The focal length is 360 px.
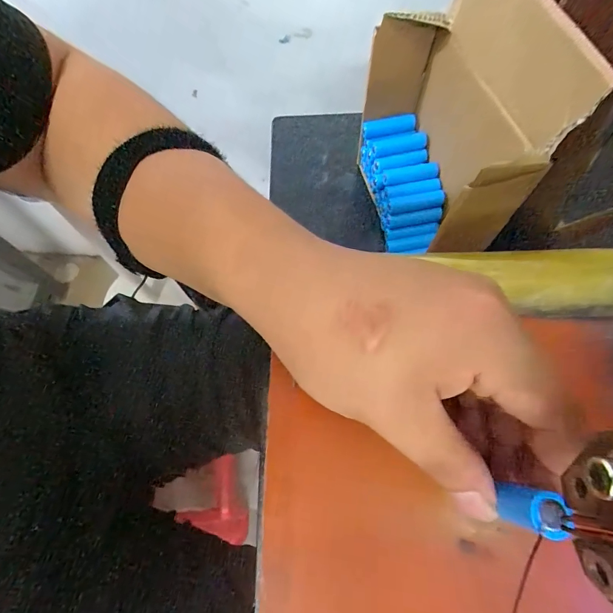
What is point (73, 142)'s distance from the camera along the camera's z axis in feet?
0.84

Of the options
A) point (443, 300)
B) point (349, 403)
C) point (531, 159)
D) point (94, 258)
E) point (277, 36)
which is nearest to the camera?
point (443, 300)

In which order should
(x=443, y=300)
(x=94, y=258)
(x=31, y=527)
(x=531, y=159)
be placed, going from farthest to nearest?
(x=94, y=258), (x=31, y=527), (x=531, y=159), (x=443, y=300)

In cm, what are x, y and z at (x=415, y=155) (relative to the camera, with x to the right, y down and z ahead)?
(10.2, -14.2, 33.9)

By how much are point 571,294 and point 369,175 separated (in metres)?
0.23

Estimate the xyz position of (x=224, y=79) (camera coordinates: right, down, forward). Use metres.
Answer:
(-0.158, -0.436, 0.697)

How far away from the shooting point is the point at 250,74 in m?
0.66

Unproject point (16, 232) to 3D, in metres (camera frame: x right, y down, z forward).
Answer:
(-0.804, -0.204, 1.004)

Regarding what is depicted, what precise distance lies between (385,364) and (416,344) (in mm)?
14

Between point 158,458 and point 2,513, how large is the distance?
0.14 m

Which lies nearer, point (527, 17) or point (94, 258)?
point (527, 17)

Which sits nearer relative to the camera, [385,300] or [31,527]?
[385,300]

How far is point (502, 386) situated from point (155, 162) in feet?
0.63

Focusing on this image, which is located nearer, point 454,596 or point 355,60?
point 454,596

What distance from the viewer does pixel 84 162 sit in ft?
0.86

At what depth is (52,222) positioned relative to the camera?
0.97 metres

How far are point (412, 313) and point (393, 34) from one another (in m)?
0.26

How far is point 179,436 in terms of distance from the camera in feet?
1.41

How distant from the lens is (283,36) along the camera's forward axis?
1.792 feet

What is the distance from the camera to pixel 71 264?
111.8 centimetres

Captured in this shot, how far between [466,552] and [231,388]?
333 millimetres

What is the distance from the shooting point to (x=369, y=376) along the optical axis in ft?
0.43

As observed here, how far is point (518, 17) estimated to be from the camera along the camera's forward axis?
22.8 centimetres
